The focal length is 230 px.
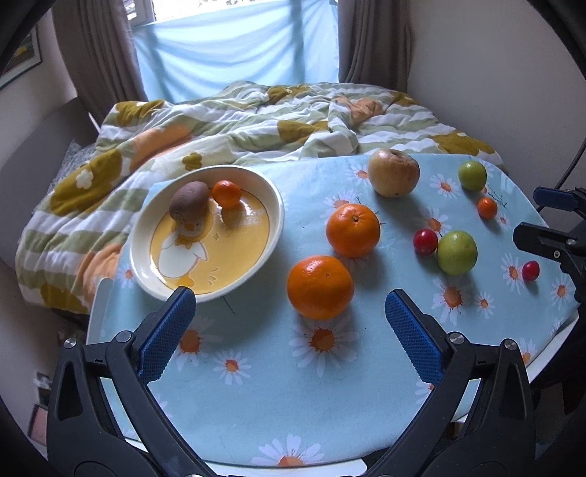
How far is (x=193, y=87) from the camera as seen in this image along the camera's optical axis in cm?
119.4

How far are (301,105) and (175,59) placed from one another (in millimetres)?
944

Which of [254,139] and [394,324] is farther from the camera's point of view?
[254,139]

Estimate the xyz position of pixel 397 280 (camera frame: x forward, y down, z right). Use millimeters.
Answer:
(221, 60, 116)

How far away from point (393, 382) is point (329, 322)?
9.0cm

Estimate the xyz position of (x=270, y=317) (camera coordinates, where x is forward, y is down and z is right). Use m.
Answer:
(0.207, 0.091, -0.020)

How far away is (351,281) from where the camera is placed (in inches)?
7.38

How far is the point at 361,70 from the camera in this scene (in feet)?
3.794

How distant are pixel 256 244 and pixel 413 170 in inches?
8.42

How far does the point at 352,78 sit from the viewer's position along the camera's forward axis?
1.201 metres

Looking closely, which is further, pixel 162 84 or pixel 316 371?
pixel 162 84

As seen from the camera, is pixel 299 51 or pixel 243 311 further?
pixel 299 51

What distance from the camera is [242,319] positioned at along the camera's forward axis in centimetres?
20.7

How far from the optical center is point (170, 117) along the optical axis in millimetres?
698

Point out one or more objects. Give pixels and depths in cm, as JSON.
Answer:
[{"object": "table", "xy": [256, 404], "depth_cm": 15.3}, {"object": "smaller green fruit", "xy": [473, 175], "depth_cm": 27.0}, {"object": "brown kiwi", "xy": [189, 196], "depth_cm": 26.2}, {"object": "red cherry fruit", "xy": [425, 241], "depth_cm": 22.3}, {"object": "cream plate", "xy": [271, 206], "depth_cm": 26.8}, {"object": "rumpled striped quilt", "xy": [256, 121], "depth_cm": 75.8}]

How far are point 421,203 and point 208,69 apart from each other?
1.471 meters

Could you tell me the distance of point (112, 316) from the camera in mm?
198

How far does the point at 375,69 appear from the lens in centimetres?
115.2
